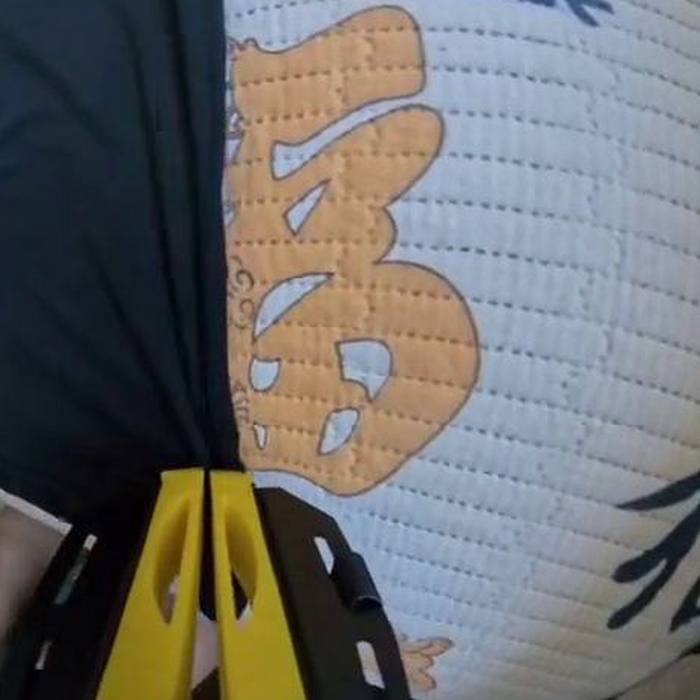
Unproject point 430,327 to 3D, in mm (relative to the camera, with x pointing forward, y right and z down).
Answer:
(125, 22, -7)

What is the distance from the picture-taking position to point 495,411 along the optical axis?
12.5cm

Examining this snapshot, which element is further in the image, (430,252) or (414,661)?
(414,661)

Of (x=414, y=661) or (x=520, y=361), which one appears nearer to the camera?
(x=520, y=361)

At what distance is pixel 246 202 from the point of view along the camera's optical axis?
12.9 cm

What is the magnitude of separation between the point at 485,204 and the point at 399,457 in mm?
77

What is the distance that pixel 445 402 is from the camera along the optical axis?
0.128 meters

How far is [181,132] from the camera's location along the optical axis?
12.6 cm

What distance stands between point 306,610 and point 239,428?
0.284 feet

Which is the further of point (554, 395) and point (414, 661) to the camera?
point (414, 661)

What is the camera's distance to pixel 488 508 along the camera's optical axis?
130 mm

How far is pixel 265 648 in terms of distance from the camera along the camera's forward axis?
0.059 m

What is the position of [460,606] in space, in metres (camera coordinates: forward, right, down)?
(0.138, 0.046, 0.086)

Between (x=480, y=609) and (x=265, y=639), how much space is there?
10.7cm

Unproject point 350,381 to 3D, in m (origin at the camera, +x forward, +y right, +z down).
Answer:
(0.134, 0.000, 0.009)

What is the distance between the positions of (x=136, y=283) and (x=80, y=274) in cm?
2.8

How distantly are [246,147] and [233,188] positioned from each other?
0.013 metres

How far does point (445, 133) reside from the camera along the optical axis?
0.114 m

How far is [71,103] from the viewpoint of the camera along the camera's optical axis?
0.129 m

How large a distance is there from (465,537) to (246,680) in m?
0.098

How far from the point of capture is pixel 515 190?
0.113 m
